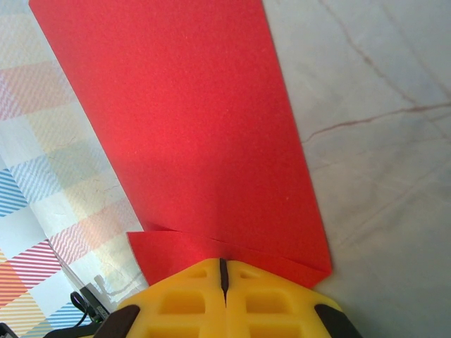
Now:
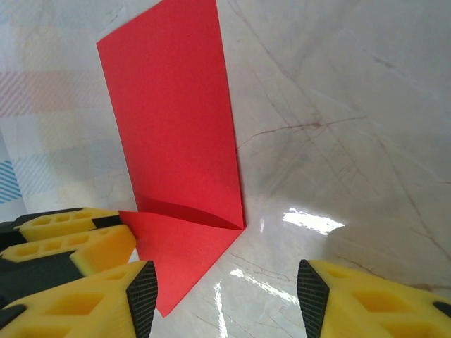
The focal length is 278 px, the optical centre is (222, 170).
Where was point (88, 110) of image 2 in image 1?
[54, 109]
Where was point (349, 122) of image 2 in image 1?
out of view
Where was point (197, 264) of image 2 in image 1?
hidden
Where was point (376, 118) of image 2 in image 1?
out of view
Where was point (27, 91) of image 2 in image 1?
out of view
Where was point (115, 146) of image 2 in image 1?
[95, 153]
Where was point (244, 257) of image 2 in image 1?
hidden
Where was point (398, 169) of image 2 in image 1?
out of view
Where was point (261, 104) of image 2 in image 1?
[335, 65]
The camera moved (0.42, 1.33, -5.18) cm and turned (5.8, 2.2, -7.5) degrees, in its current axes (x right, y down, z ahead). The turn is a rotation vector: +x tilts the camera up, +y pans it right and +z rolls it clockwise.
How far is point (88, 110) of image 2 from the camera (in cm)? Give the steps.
In image 1: (54, 109)
Lens distortion: small
Without the rotation = (54, 109) rotated by (-5.8, -2.2, 7.5) degrees = (51, 115)
Disparity in x = 51 - 88 = -37 px
Pixels from centre = 51 - 222 = -171 px
Depth = (focal length * move right - pixels from centre * move ahead) / disparity = (278 * 0.42 - (-171) * (-5.18)) / (-37) = (116.76 - 885.78) / (-37) = -769.02 / (-37) = 20.8 cm
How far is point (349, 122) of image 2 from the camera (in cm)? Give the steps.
In image 1: out of view, so can't triangulate
Depth by eye ≈ 7.8 cm
